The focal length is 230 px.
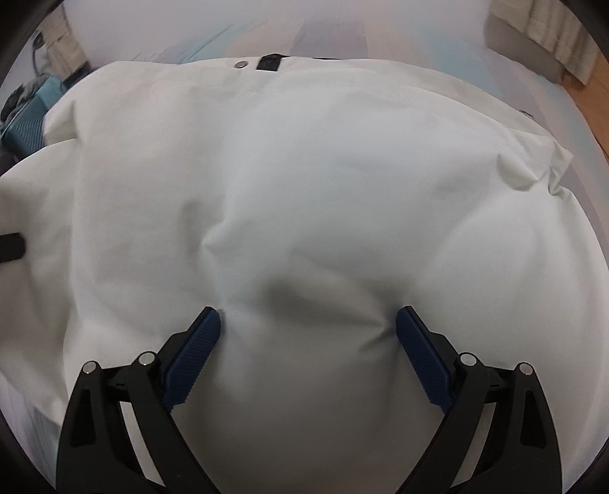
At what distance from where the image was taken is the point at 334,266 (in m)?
0.121

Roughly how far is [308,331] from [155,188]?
0.138 metres

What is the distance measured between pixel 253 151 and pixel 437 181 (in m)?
0.123

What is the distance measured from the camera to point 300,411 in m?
0.098

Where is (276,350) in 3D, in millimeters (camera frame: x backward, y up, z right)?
(-109, -52, -18)

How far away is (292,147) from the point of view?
0.459ft

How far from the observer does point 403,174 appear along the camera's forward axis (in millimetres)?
135

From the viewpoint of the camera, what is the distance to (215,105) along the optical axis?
0.156 metres

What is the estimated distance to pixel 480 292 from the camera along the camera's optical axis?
114 millimetres

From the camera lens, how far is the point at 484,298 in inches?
4.44

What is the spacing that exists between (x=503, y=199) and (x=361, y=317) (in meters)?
0.145

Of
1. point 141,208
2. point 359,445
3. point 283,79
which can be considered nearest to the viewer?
point 359,445

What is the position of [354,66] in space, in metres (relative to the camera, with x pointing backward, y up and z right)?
(-0.168, 0.172, 0.041)

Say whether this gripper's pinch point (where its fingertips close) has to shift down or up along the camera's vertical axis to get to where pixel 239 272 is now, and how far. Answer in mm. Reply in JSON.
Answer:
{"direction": "up", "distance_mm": 24}

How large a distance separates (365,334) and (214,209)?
0.364ft

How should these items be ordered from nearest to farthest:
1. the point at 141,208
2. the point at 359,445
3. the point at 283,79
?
the point at 359,445 < the point at 141,208 < the point at 283,79

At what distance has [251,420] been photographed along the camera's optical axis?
0.096 meters

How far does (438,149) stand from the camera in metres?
0.139

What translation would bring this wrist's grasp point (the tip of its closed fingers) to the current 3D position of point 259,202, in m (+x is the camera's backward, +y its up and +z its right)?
(0.000, 0.063, -0.031)

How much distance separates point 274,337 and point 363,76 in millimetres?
215

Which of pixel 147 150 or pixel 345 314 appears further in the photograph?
pixel 147 150

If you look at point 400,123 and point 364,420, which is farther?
point 400,123

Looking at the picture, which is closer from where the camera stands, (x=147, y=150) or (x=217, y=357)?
(x=217, y=357)

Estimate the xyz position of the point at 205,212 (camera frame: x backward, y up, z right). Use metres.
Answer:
(-0.130, 0.022, -0.064)

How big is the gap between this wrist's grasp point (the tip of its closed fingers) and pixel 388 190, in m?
0.085

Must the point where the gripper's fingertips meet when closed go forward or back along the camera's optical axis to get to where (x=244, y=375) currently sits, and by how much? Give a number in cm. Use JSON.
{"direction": "back", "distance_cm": 2.5}
